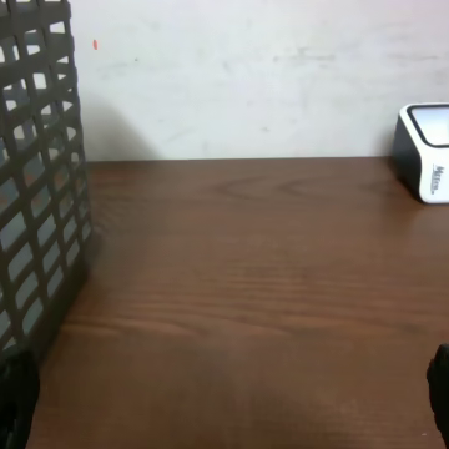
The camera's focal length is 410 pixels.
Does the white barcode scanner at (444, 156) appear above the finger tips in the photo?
Yes

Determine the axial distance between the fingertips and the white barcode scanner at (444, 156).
37.4 cm

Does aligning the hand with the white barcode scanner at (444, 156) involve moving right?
Yes

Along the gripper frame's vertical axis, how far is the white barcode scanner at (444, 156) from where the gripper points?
Down 5.9 cm

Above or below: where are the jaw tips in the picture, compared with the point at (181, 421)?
Above

